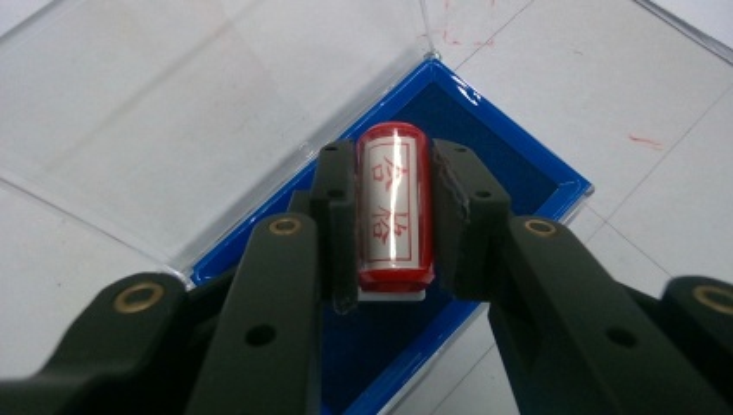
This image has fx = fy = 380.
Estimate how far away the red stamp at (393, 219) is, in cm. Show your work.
True size ≈ 5.0 cm
Endpoints: (391, 121), (396, 292)
Size in pixels = √((396 - 391)² + (292 - 121)²) = 171 px
Depth = focal length · true size / size in pixels = 380 · 5.0 / 171 = 11.1 cm
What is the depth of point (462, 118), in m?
0.15
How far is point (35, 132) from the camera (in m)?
0.18
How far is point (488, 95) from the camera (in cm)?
17.1
